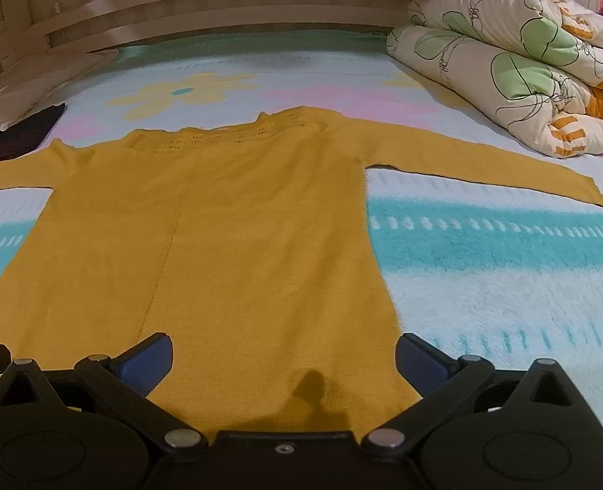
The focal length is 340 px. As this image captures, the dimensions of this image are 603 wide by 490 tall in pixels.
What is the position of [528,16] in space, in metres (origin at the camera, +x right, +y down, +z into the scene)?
(0.378, -0.383, 0.383)

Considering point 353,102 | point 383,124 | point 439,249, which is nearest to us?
point 439,249

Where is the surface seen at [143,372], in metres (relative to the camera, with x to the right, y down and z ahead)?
(-0.050, 0.040, 0.096)

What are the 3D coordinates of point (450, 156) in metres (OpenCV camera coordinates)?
(0.191, -0.115, 0.403)

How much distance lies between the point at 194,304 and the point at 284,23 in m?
1.165

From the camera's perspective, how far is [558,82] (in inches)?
16.59

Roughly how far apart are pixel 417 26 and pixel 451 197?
68.4 centimetres

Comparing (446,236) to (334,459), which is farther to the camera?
(446,236)

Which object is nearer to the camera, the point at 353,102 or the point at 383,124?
the point at 383,124

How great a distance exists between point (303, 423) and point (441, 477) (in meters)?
0.136

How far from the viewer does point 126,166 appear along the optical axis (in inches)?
15.27

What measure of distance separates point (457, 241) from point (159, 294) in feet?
0.817

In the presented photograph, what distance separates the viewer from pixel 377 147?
1.310 feet

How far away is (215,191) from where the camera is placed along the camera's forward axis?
321 mm

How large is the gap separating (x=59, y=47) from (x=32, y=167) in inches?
37.73

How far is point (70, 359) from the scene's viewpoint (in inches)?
7.50

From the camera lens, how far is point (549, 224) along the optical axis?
312 millimetres

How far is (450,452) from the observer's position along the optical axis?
1.89 inches

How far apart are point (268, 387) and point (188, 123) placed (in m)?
0.477

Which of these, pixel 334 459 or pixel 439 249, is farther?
pixel 439 249

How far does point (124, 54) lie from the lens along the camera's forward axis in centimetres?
98.6

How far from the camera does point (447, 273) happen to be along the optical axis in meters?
0.254

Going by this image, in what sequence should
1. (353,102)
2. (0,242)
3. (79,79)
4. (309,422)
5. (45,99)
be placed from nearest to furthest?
(309,422), (0,242), (353,102), (45,99), (79,79)
